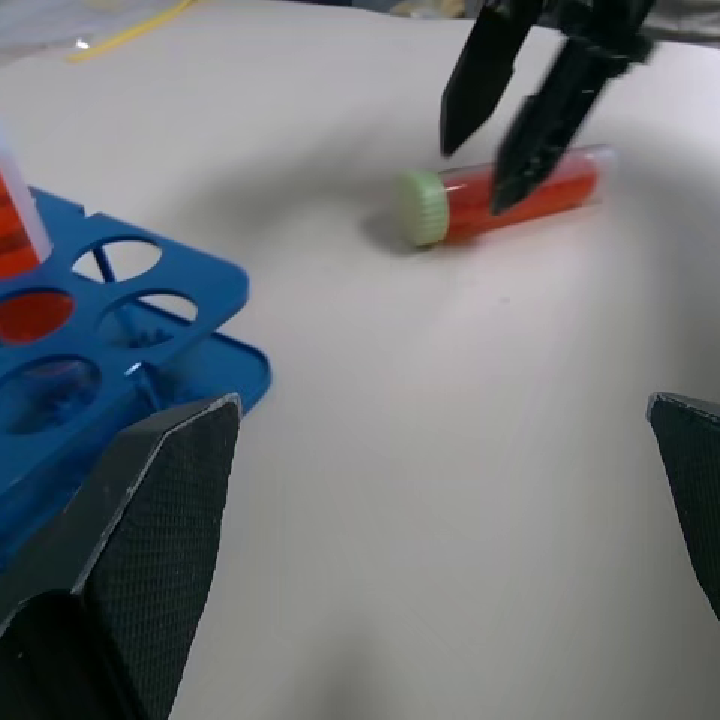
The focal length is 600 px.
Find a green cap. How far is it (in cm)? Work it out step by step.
Pixel: (422, 206)
Endpoints: (423, 171), (423, 245)
Span in the image = 245 − 171 = 74 px
True span ≈ 3.2 cm
Depth = focal length × true span / span in the image = 600 × 3.2 / 74 = 25.9 cm
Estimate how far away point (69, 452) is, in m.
0.146
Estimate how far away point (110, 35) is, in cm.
52.1
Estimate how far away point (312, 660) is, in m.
0.144
